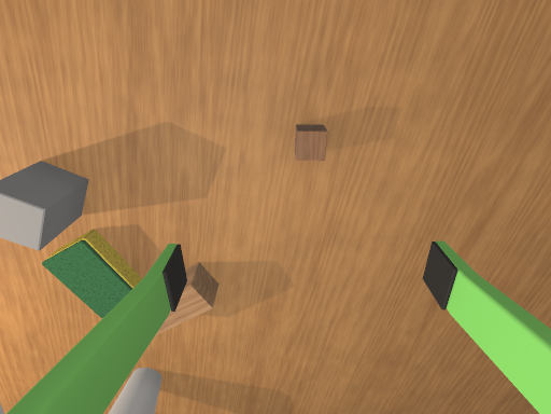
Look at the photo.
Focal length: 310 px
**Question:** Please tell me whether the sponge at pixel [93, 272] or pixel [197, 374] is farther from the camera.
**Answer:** Pixel [197, 374].

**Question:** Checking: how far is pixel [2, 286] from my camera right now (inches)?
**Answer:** About 18.0 in.

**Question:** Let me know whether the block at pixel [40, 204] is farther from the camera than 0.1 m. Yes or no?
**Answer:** Yes.

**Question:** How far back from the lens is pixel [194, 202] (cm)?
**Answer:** About 39.2 cm.

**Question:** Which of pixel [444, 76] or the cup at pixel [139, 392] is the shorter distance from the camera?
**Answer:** Pixel [444, 76].

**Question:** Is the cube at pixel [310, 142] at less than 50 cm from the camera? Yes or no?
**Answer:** Yes.

